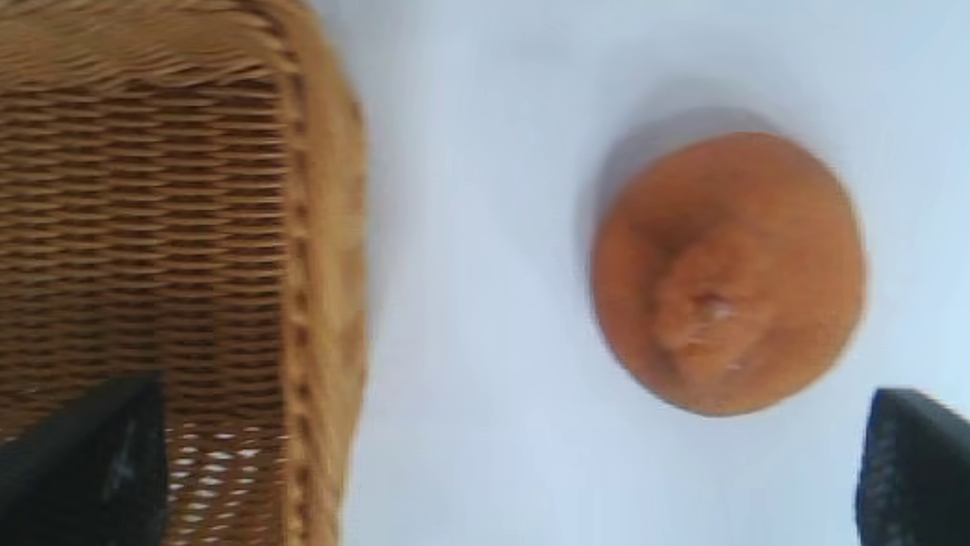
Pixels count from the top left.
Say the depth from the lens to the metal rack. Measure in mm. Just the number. can't see any metal rack
